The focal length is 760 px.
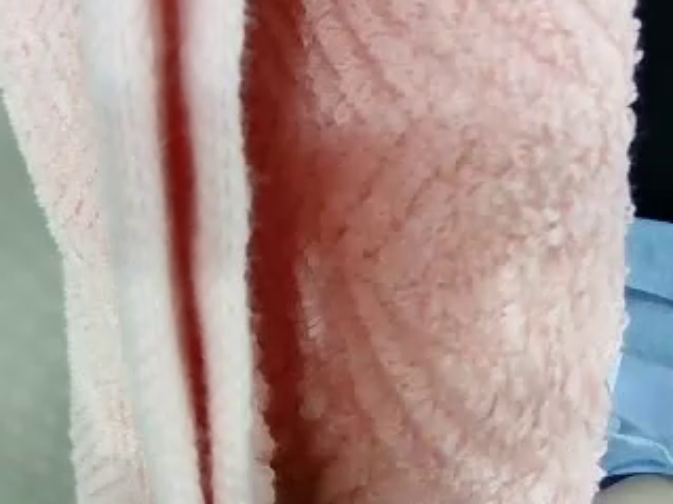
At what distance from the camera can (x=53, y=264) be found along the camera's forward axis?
0.465 m

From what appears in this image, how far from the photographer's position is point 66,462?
499 millimetres

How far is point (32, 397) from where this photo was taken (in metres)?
0.478

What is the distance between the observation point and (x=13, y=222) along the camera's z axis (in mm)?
448

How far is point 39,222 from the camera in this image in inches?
17.91

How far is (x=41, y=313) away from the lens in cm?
46.8

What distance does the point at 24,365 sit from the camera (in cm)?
47.1
